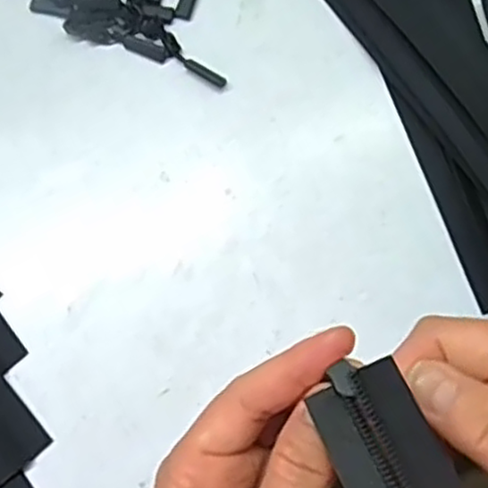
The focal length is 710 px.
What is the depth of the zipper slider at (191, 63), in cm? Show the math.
Endpoints: (161, 35), (225, 89)
Physical span ≈ 4.6 cm
Span in the image = √((225 − 161)² + (89 − 35)²) = 84 px
Depth = focal length × physical span ÷ span in the image = 710 × 4.6 ÷ 84 = 38.9 cm
